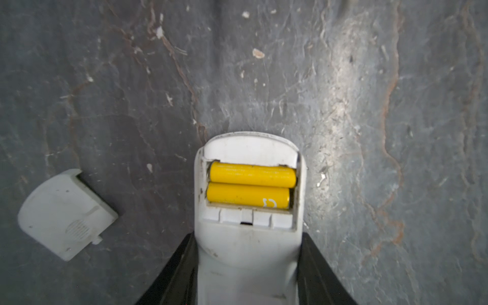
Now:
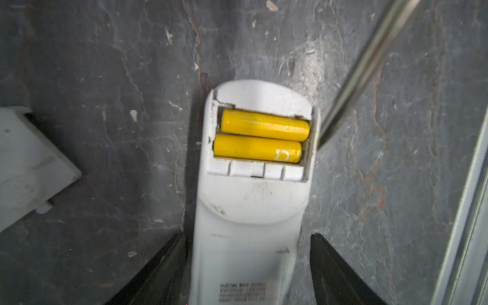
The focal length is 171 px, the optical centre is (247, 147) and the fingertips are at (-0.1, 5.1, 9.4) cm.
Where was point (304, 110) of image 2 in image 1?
[288, 159]
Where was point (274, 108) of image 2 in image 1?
[257, 160]
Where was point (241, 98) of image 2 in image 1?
[225, 154]
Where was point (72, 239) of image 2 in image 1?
[118, 263]
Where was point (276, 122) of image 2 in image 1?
[260, 172]
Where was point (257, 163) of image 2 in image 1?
[246, 210]
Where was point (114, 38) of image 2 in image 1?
[128, 108]
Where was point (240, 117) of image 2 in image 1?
[226, 170]
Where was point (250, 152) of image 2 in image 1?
[238, 200]
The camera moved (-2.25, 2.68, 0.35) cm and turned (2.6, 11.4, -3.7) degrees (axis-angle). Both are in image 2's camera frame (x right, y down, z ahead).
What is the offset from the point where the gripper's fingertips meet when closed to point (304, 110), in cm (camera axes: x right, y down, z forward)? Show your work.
In image 1: (288, 159)
Lens distortion: small
With the camera's turn undone = (288, 159) rotated by (-2.6, -11.4, 3.7) degrees = (252, 168)
Disparity in y = 168 − 110 = 58 px
Pixels from centre = 168 − 147 = 21 px
Depth = (focal length × move down − pixels from centre × move ahead) / disparity = (171 × 2.68 − 21 × 0.35) / 58 = (458.28 − 7.35) / 58 = 450.93 / 58 = 7.8 cm
Right of the camera = (x − centre x) × depth / focal length = (304 − 247) × 7.8 / 171 = 2.6 cm
Down from the camera = (y − centre y) × depth / focal length = (110 − 147) × 7.8 / 171 = -1.7 cm
Offset = (right, down, depth) − fingertips = (2.6, -1.7, 7.8) − (-0.1, 5.1, 9.4) = (2.7, -6.8, -1.6) cm
Between the fingers? no
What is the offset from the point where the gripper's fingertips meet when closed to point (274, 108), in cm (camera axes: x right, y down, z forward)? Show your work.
In image 1: (257, 160)
Lens distortion: small
With the camera's turn undone = (257, 160) rotated by (-2.6, -11.4, 3.7) degrees = (222, 168)
Disparity in y = 168 − 108 = 60 px
Pixels from centre = 168 − 147 = 21 px
Depth = (focal length × move down − pixels from centre × move ahead) / disparity = (171 × 2.68 − 21 × 0.35) / 60 = (458.28 − 7.35) / 60 = 450.93 / 60 = 7.5 cm
Right of the camera = (x − centre x) × depth / focal length = (274 − 247) × 7.5 / 171 = 1.2 cm
Down from the camera = (y − centre y) × depth / focal length = (108 − 147) × 7.5 / 171 = -1.7 cm
Offset = (right, down, depth) − fingertips = (1.2, -1.7, 7.5) − (-0.1, 5.1, 9.4) = (1.3, -6.8, -1.9) cm
Between the fingers? no
